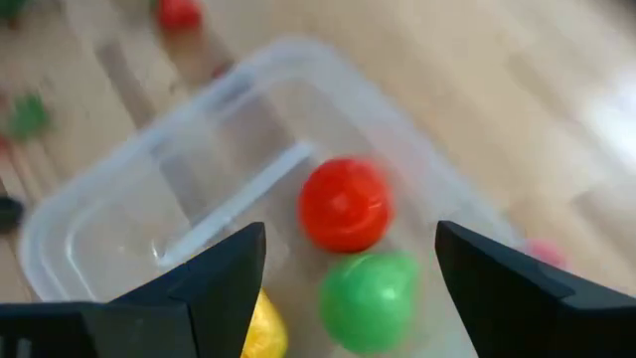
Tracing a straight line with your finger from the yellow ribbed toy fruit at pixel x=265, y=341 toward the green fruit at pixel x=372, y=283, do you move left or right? Right.
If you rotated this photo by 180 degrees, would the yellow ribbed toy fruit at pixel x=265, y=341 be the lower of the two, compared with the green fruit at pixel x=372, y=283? No.
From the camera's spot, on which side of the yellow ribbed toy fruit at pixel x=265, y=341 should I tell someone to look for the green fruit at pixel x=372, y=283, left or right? Right.
